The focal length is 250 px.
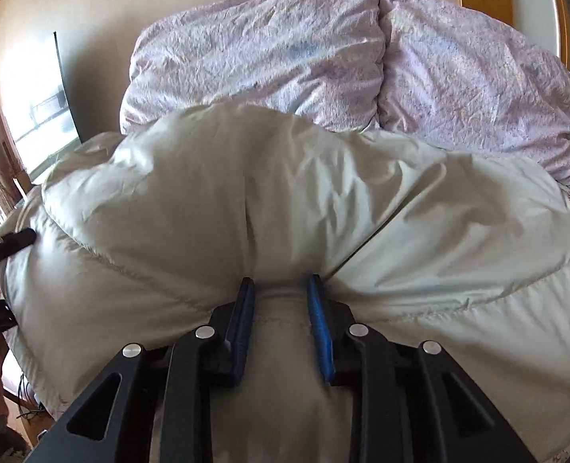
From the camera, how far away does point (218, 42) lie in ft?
1.255

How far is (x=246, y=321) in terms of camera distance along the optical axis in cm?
9.1

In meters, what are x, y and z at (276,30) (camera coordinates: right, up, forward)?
(-0.014, 0.378, 0.344)

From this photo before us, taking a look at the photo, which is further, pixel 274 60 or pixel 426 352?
pixel 274 60

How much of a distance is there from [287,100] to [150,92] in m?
0.335

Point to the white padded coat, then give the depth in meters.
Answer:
(281, 189), 0.126 meters

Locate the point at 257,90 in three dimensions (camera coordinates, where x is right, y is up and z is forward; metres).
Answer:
(-0.048, 0.250, 0.381)

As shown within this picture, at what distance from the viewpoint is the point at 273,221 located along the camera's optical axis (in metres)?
0.121

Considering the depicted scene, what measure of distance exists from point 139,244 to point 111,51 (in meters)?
0.957

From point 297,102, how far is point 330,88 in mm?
64

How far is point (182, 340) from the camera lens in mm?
71

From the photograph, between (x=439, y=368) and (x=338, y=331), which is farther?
(x=338, y=331)

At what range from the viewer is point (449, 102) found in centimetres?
30.8

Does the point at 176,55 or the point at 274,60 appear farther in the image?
the point at 176,55

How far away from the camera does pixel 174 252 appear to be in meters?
0.114

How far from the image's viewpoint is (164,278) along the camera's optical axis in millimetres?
109

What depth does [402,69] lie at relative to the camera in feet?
1.084

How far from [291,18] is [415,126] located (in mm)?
303
